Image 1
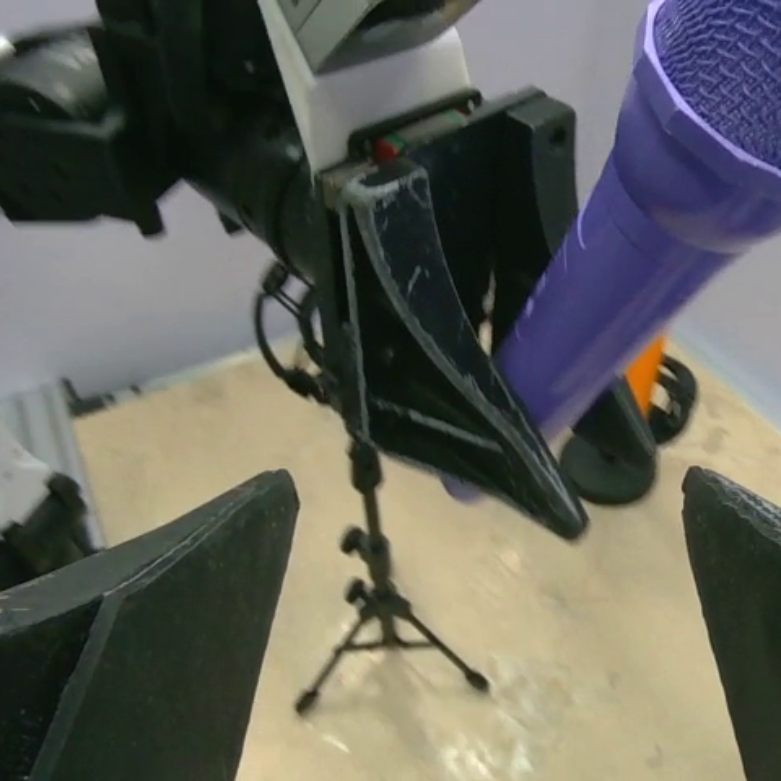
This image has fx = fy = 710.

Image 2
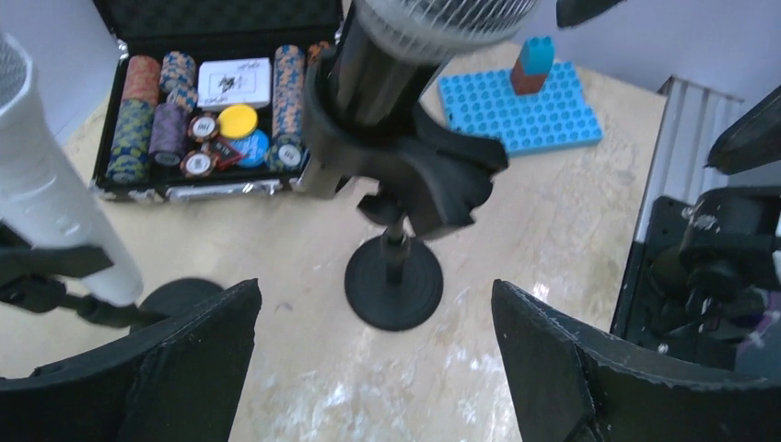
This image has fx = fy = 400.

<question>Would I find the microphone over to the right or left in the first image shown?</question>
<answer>Right.</answer>
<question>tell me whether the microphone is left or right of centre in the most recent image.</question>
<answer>Left.</answer>
